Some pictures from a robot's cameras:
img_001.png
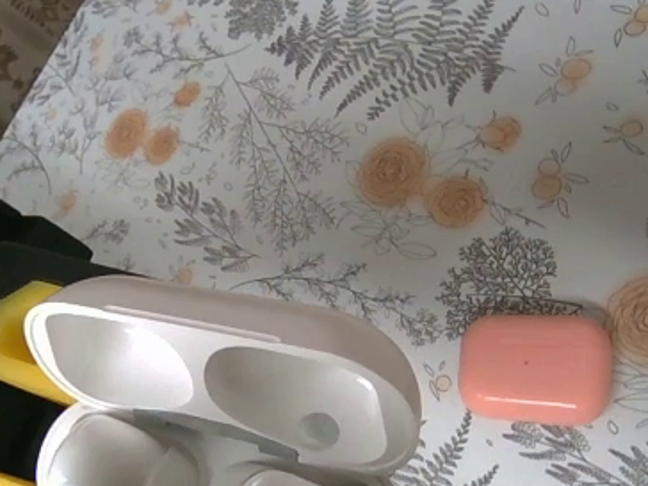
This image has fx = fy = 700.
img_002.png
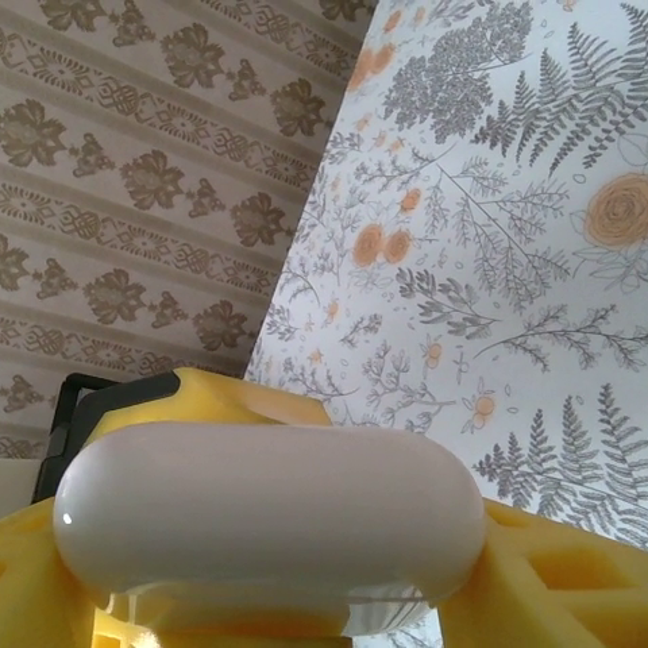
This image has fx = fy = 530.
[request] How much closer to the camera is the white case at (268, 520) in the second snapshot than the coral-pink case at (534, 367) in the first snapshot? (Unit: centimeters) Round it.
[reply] 22 centimeters
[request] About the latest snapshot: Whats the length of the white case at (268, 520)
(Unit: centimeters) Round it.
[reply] about 6 centimeters
